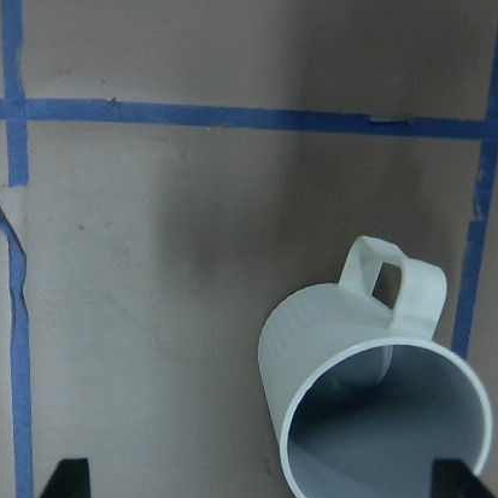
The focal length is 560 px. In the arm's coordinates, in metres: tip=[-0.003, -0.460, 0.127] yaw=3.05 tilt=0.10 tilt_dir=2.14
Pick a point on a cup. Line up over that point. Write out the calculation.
Cup: pixel (371, 402)
Spot straight below the gripper: (221, 327)
Error right in the picture ≈ 0.081 m
Error up in the picture ≈ -0.043 m
Picture right, in the arm's axes = (cos(yaw), sin(yaw)) = (cos(3.05), sin(3.05)) = (-0.996, 0.091)
Picture up, in the arm's axes = (-sin(yaw), cos(yaw)) = (-0.091, -0.996)
Move = error right × picture right + error up × picture up = 0.081 × (-0.996, 0.091) + (-0.043) × (-0.091, -0.996) = (-0.077, 0.050) m
New position = tip + move = (-0.003, -0.460) + (-0.077, 0.050) = (-0.080, -0.410) m
Length of the move = √((-0.077)² + 0.050²) = 0.092 m
Already lined up (within 0.02 m)? 0.092 ≥ 0.02, so no
